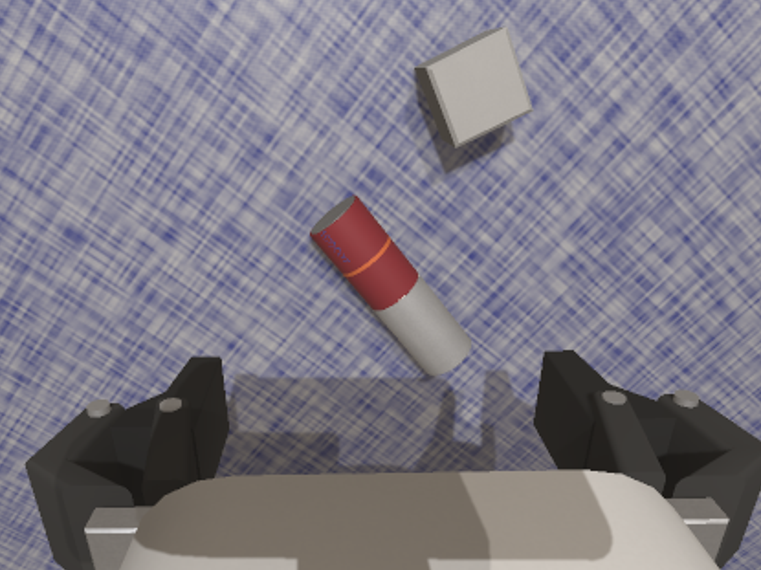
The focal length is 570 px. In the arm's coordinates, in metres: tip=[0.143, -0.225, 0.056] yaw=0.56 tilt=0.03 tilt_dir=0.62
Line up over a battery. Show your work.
Battery: at (391, 286)
Going straight down, the gripper lands at: (362, 290)
Error right in the picture ≈ 0.009 m
Error up in the picture ≈ 0.009 m
Picture right, in the arm's axes = (cos(yaw), sin(yaw)) = (cos(0.56), sin(0.56)) = (0.847, 0.531)
Picture up, in the arm's axes = (-sin(yaw), cos(yaw)) = (-0.531, 0.847)
Move = error right × picture right + error up × picture up = 0.009 × (0.847, 0.531) + 0.009 × (-0.531, 0.847) = (0.003, 0.012) m
Target = tip + move = (0.143, -0.225) + (0.003, 0.012) = (0.146, -0.213) m
Distance to move = √(0.003² + 0.012²) = 0.012 m
Lined up to begin with (within 0.02 m)? 0.012 < 0.02, so yes
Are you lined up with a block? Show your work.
Block: at (475, 87)
Going straight down, the gripper lands at: (362, 290)
Error right in the picture ≈ 0.032 m
Error up in the picture ≈ 0.071 m
Picture right, in the arm's axes = (cos(yaw), sin(yaw)) = (cos(0.56), sin(0.56)) = (0.847, 0.531)
Picture up, in the arm's axes = (-sin(yaw), cos(yaw)) = (-0.531, 0.847)
Move = error right × picture right + error up × picture up = 0.032 × (0.847, 0.531) + 0.071 × (-0.531, 0.847) = (-0.011, 0.077) m
Target = tip + move = (0.143, -0.225) + (-0.011, 0.077) = (0.132, -0.148) m
Distance to move = √((-0.011)² + 0.077²) = 0.078 m
Lined up (within 0.02 m)? 0.078 ≥ 0.02, so no
